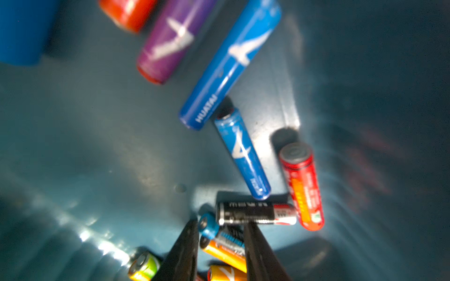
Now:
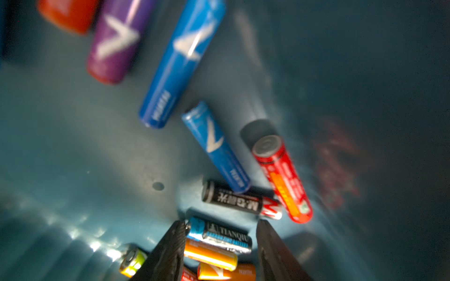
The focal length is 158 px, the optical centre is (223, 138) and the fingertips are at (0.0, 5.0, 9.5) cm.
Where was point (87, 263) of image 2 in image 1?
[96, 266]
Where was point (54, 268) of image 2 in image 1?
[64, 271]
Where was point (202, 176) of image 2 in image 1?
[223, 180]
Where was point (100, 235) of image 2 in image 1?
[109, 237]
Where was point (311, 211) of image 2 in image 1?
[322, 221]
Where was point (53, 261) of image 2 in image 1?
[64, 264]
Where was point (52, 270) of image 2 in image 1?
[63, 273]
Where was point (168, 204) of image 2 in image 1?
[185, 208]
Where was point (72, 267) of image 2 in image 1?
[82, 270]
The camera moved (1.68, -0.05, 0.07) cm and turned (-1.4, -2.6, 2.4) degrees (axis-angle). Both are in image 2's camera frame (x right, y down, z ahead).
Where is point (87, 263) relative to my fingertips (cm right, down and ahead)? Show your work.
In image 1: (96, 266)
Lens distortion: small
Corrected for the turn = (96, 266) rotated by (1.4, 2.6, -2.4) degrees = (115, 260)
Shift in x = 115 - 87 = 28 px
Pixels from centre = 115 - 223 = -108 px
Depth = (focal length * move right - pixels from centre * move ahead) / shift = (158 * 1.68 - (-108) * 0.07) / 28 = (265.44 - (-7.56)) / 28 = 273 / 28 = 9.8 cm
Right of the camera ~ -8.4 cm
Down from the camera ~ 7.3 cm
Offset = (right, down, depth) - fingertips = (-8.4, 7.3, 9.8) - (0.0, 5.0, 9.5) = (-8.4, 2.3, 0.3) cm
Would closing now pinch that exact spot? no
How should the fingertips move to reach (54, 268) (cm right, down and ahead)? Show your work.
In image 1: (64, 271)
Lens distortion: small
Corrected for the turn = (64, 271) rotated by (1.4, 2.6, -2.4) degrees = (86, 265)
Shift in x = 86 - 54 = 32 px
Pixels from centre = 86 - 223 = -137 px
Depth = (focal length * move right - pixels from centre * move ahead) / shift = (158 * 1.68 - (-137) * 0.07) / 32 = (265.44 - (-9.59)) / 32 = 275.03 / 32 = 8.6 cm
Right of the camera ~ -9.3 cm
Down from the camera ~ 6.7 cm
Offset = (right, down, depth) - fingertips = (-9.3, 6.7, 8.6) - (0.0, 5.0, 9.5) = (-9.3, 1.7, -0.9) cm
Would closing now pinch that exact spot? no
